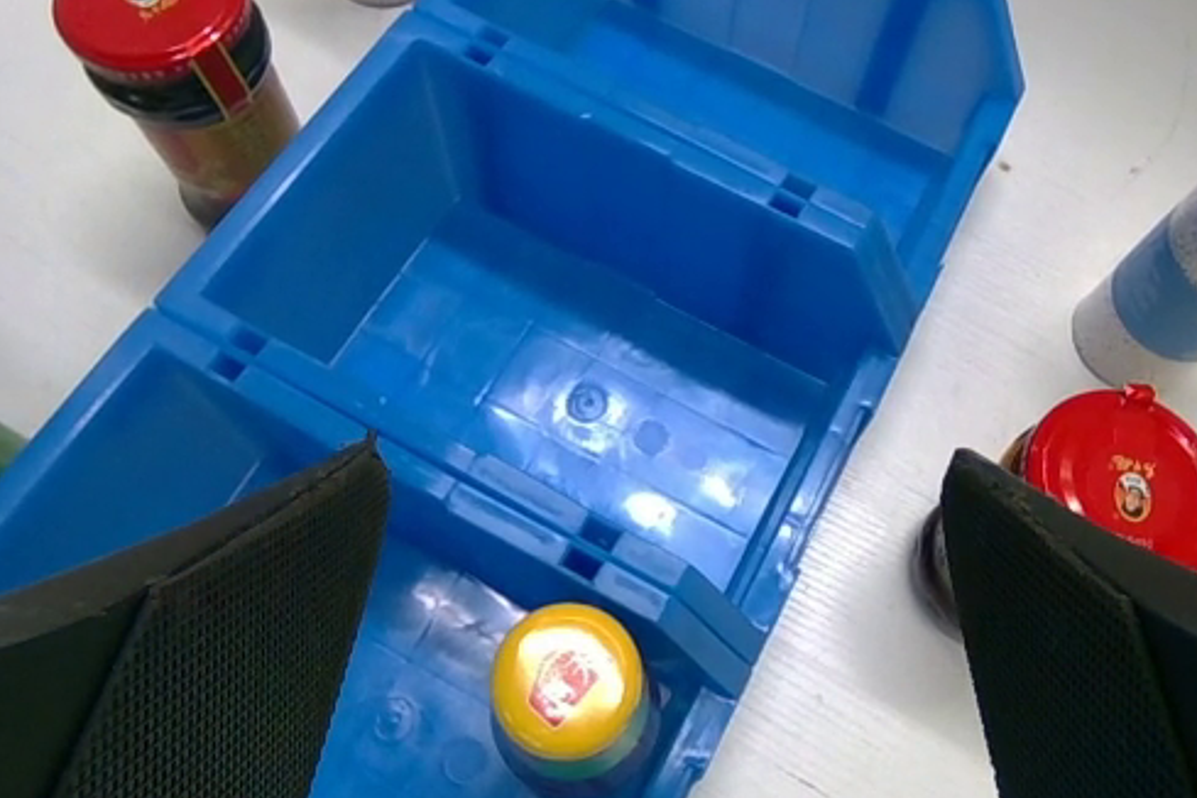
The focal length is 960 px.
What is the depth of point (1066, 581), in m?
0.100
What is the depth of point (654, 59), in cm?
51.6
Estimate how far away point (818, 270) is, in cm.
37.3
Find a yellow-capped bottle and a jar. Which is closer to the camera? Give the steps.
Yellow-capped bottle: pixel (571, 691), depth: about 20.7 cm
Jar: pixel (157, 18), depth: about 33.8 cm
Comparison: 20.7 < 33.8
Answer: yellow-capped bottle
